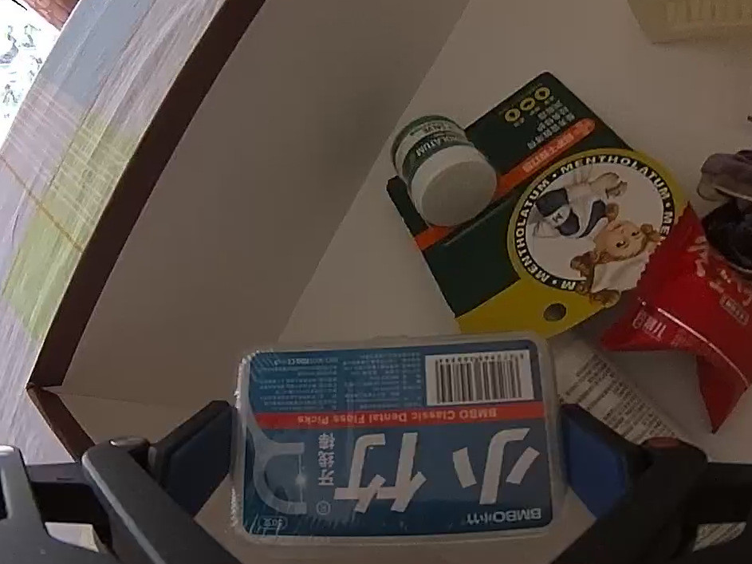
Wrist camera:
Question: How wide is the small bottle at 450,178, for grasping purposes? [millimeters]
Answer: 29 mm

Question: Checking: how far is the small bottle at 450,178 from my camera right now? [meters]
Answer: 0.214 m

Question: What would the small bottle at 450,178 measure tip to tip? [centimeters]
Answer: 4.4 cm

